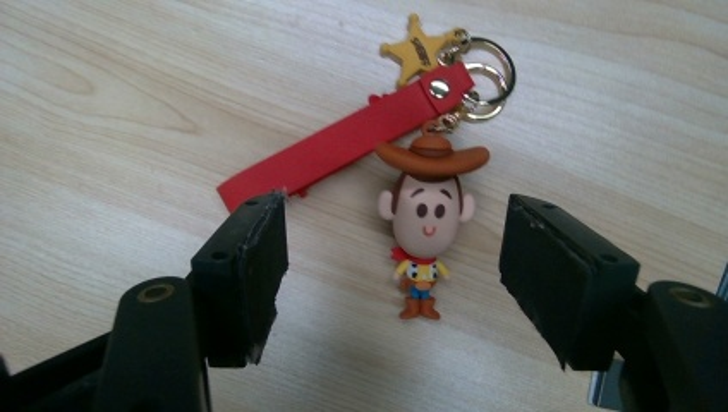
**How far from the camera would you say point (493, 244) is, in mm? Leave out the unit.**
156

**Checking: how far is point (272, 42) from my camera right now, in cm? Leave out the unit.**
15.6

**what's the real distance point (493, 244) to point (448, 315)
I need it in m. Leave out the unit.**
0.035

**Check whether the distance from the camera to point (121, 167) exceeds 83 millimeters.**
yes

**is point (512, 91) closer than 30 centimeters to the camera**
yes

